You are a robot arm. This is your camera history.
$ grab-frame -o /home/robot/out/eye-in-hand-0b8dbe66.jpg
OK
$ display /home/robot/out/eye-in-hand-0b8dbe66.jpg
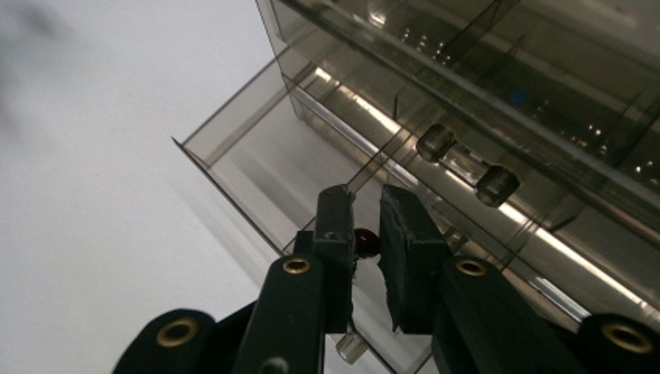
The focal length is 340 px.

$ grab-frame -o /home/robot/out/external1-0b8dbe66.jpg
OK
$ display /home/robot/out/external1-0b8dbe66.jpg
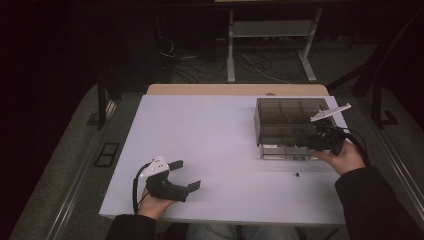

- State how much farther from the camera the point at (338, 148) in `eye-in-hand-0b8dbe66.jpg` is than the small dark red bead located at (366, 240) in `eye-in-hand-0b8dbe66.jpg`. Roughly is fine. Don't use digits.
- Thirteen centimetres
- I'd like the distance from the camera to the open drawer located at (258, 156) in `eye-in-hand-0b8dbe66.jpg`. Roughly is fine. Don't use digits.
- Twenty-three centimetres
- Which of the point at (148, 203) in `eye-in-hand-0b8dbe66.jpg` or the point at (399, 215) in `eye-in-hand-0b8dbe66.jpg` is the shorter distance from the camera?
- The point at (399, 215) in `eye-in-hand-0b8dbe66.jpg`
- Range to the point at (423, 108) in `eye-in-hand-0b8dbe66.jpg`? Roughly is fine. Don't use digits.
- Twelve centimetres
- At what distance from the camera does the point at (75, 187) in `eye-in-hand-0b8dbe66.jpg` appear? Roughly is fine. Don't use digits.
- Twenty-four centimetres
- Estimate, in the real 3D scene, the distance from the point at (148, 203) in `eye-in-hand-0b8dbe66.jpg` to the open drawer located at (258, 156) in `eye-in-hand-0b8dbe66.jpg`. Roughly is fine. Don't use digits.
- Eight centimetres
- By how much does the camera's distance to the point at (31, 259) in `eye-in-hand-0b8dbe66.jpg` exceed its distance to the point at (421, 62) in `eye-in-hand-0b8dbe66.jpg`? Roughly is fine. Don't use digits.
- Eleven centimetres
